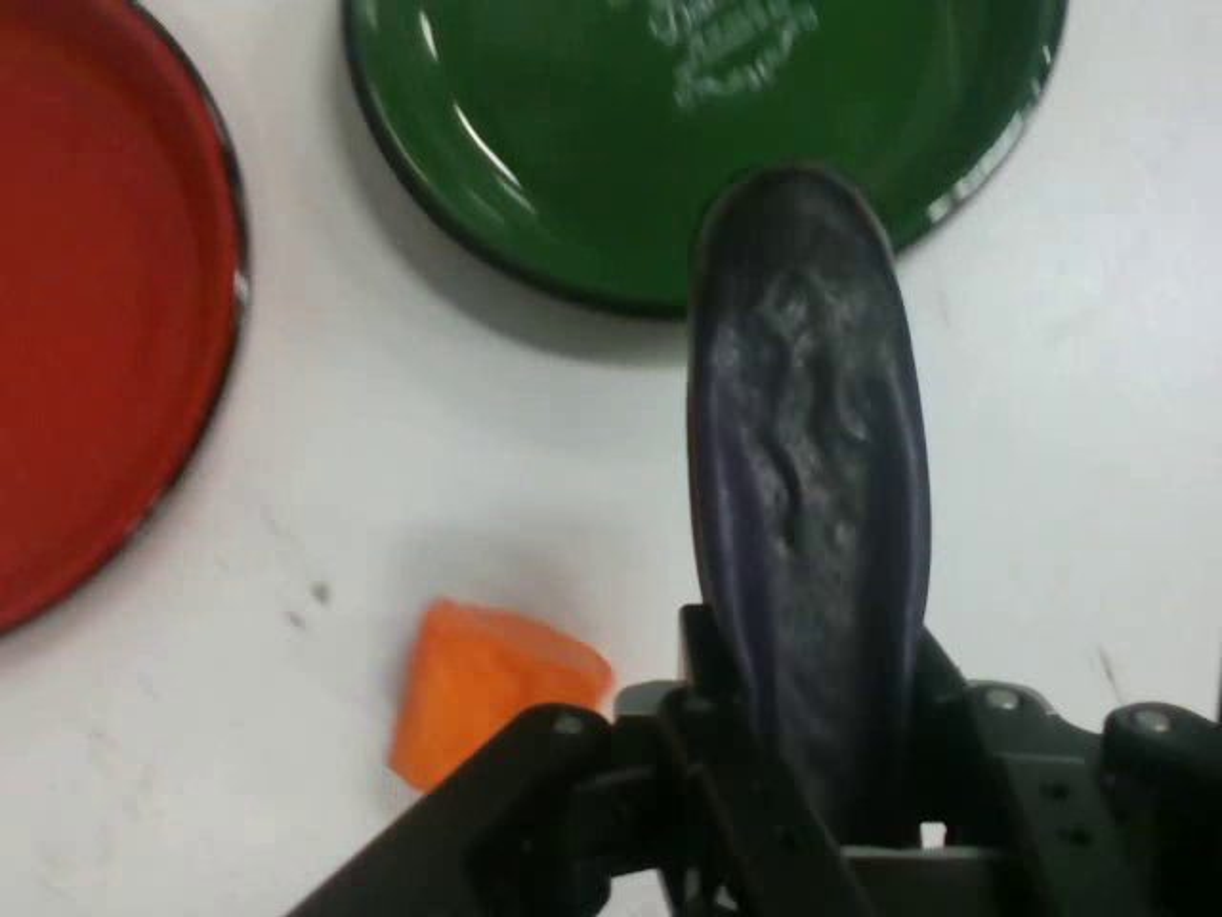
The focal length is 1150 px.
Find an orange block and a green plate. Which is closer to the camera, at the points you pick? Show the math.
Orange block: pixel (489, 686), depth ≈ 30.5 cm
Green plate: pixel (575, 136), depth ≈ 37.1 cm
Comparison: 30.5 < 37.1
Closer: orange block
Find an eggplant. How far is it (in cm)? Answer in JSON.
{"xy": [810, 497], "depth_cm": 15.4}
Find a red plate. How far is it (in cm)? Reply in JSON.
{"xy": [88, 304], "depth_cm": 37.9}
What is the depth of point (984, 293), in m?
0.36
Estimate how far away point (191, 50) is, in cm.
38.9
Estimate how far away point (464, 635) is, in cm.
30.9
